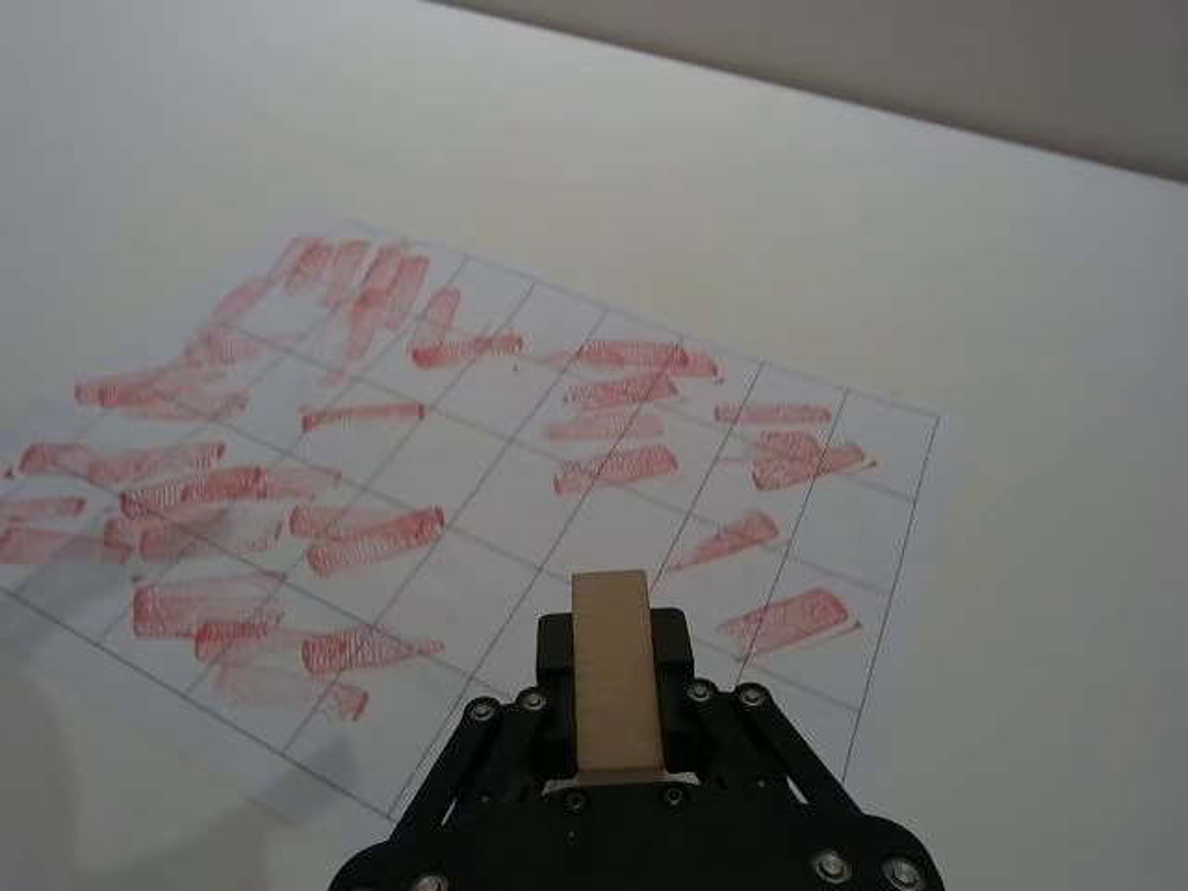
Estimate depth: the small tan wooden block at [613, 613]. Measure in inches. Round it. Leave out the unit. 6
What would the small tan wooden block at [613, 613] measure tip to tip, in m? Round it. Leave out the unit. 0.04
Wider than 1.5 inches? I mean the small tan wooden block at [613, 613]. no
